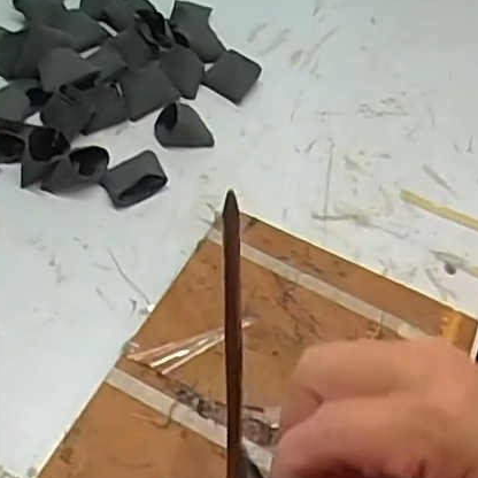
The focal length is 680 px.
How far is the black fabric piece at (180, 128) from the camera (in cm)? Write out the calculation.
Edge pixels: (154, 135), (213, 135)
Real span ≈ 4.3 cm
Span in pixels = 213 - 154 = 59 px
Distance = focal length · real span / span in pixels = 680 · 4.3 / 59 = 49.6 cm
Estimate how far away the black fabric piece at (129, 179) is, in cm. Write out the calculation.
Edge pixels: (107, 193), (162, 165)
Real span ≈ 4.3 cm
Span in pixels = √((162 - 107)² + (193 - 165)²) = 62 px
Distance = focal length · real span / span in pixels = 680 · 4.3 / 62 = 47.2 cm
